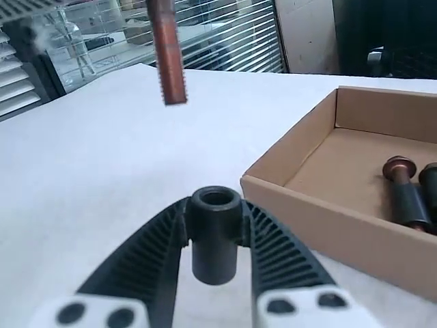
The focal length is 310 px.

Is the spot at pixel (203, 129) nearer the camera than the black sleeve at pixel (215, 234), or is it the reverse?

the black sleeve at pixel (215, 234)

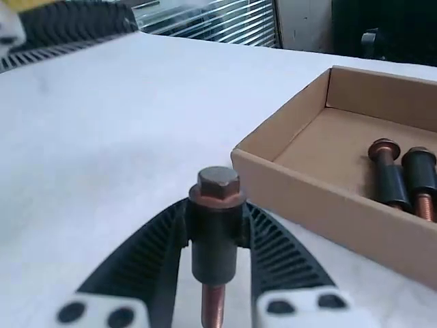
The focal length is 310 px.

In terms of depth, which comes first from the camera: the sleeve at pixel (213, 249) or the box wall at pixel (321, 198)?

the sleeve

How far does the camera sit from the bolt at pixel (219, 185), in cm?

approx. 11.2 cm

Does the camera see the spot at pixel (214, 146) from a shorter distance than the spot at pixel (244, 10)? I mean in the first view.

yes

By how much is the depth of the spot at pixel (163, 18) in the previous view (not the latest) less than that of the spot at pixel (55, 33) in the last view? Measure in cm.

3.0 cm

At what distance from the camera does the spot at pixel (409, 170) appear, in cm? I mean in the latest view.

approx. 20.1 cm

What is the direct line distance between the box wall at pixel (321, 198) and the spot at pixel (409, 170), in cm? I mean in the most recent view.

approx. 8.2 cm

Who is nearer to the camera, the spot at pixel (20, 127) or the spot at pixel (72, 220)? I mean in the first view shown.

the spot at pixel (72, 220)

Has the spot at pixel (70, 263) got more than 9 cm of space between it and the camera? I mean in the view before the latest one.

yes

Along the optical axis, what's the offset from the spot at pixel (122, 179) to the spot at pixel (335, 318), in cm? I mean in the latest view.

approx. -18.7 cm

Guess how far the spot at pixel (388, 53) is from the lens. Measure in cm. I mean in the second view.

approx. 66.4 cm

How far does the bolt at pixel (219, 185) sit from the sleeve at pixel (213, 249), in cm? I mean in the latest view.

approx. 2.6 cm

